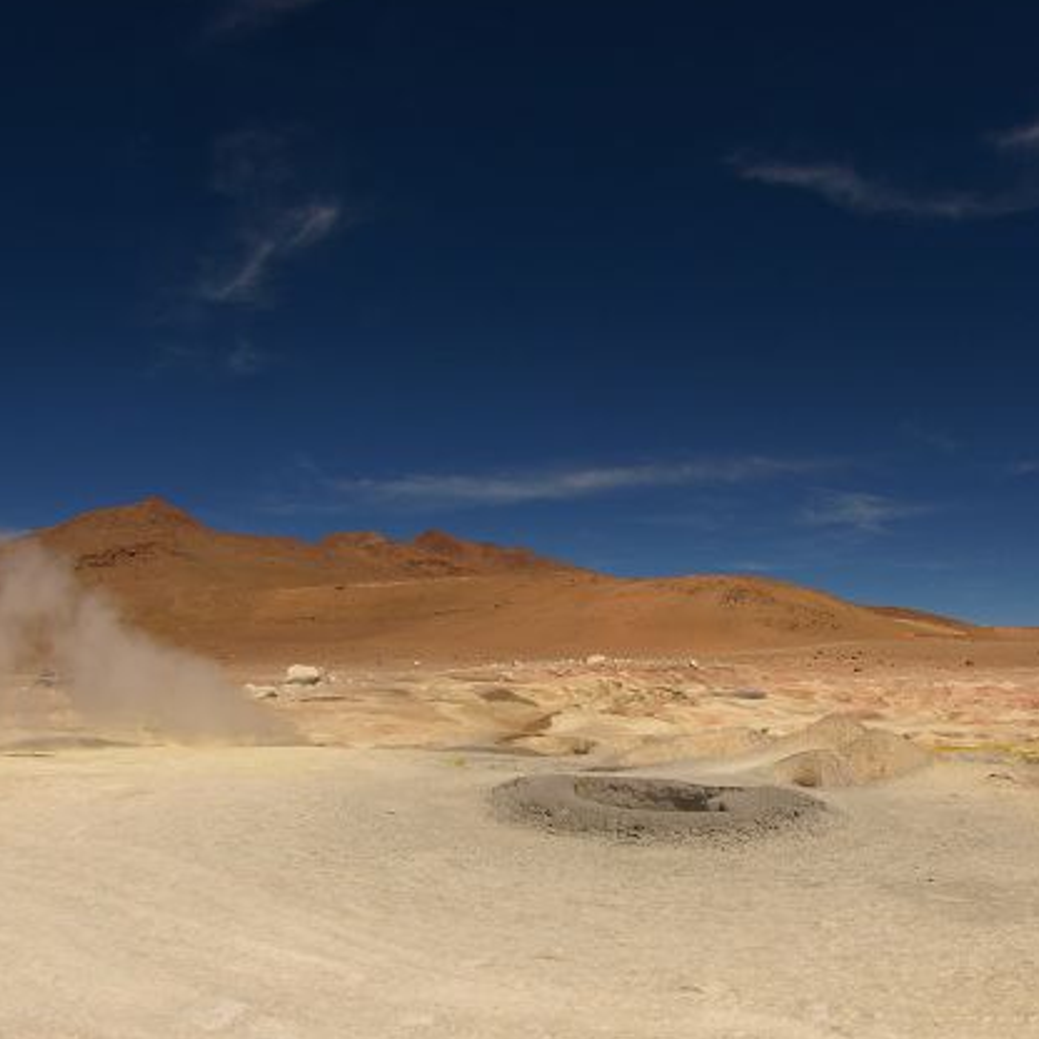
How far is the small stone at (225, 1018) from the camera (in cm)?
530.5
